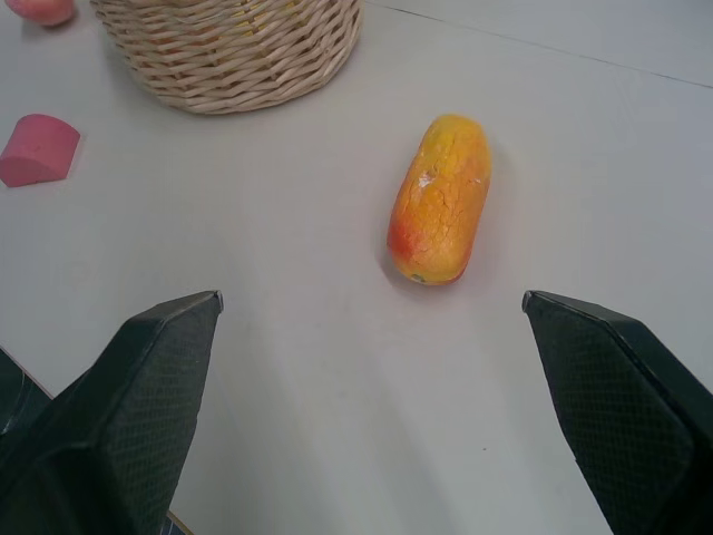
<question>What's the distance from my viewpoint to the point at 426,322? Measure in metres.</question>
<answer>Approximately 0.234 m.</answer>
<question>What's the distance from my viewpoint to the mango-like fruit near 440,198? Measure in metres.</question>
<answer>Approximately 0.227 m.</answer>
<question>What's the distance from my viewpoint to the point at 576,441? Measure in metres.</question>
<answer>Approximately 0.081 m.</answer>
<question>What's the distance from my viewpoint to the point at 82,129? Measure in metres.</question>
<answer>Approximately 0.360 m.</answer>
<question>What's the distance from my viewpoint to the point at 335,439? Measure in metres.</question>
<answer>Approximately 0.211 m.</answer>
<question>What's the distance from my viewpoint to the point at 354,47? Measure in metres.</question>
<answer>Approximately 0.360 m.</answer>
